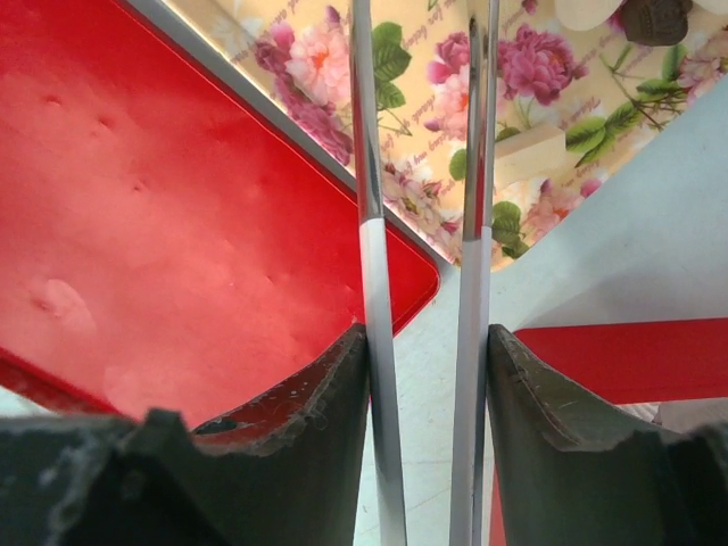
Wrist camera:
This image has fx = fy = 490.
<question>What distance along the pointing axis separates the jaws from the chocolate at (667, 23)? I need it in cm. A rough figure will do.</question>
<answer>13</answer>
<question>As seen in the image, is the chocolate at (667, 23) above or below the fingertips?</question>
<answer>above</answer>
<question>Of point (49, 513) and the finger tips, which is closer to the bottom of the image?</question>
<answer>point (49, 513)</answer>
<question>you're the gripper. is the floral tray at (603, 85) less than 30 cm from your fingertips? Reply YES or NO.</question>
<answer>YES</answer>
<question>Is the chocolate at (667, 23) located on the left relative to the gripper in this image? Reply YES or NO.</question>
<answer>NO</answer>
